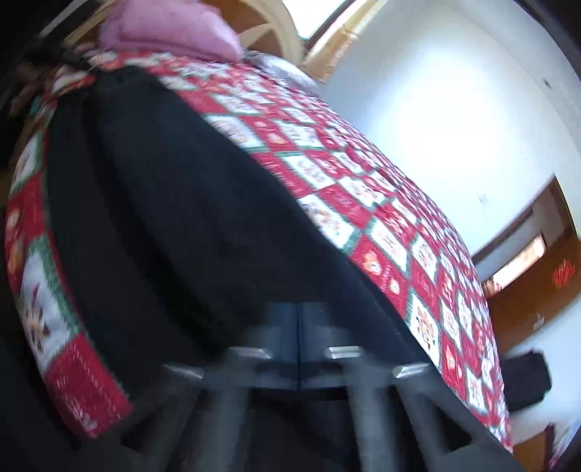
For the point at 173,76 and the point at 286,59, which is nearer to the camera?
the point at 173,76

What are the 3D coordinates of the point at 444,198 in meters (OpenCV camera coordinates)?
(1.588, -0.535, 1.904)

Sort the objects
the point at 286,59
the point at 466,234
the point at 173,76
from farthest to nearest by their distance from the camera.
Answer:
1. the point at 466,234
2. the point at 286,59
3. the point at 173,76

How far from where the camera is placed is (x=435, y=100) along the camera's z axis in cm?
154.1

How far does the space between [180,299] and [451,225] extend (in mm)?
1587

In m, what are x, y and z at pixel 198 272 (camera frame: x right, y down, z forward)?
(-0.057, 0.014, 0.127)

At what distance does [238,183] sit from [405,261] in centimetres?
27.2

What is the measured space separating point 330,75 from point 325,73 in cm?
5.0

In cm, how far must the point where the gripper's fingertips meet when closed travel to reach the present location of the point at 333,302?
4.1

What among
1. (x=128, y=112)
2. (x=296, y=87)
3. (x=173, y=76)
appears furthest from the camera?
(x=296, y=87)

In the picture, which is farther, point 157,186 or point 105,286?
point 157,186

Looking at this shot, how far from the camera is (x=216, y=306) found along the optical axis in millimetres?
122

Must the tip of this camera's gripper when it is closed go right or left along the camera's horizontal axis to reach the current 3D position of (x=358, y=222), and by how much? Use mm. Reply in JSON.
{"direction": "right", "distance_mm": 93}

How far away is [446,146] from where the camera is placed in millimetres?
1695

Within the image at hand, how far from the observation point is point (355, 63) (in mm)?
1731

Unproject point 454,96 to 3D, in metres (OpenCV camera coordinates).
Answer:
(1.650, -1.564, 1.409)

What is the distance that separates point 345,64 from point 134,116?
261.3 centimetres

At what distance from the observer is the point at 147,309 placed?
0.334 feet

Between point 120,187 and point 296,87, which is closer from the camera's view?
point 120,187

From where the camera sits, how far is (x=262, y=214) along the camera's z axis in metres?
0.18

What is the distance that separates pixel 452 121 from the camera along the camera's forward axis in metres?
1.55

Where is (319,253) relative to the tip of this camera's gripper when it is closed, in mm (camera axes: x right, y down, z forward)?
(21, -34, 50)

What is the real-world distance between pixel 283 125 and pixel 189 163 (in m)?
0.30

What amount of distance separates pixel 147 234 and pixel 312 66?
2.00 metres

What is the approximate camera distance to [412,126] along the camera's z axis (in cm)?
180.0

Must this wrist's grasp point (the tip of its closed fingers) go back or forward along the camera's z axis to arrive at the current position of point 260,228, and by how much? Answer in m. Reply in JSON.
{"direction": "forward", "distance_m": 0.038}

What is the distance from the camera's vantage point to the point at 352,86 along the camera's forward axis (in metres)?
1.89
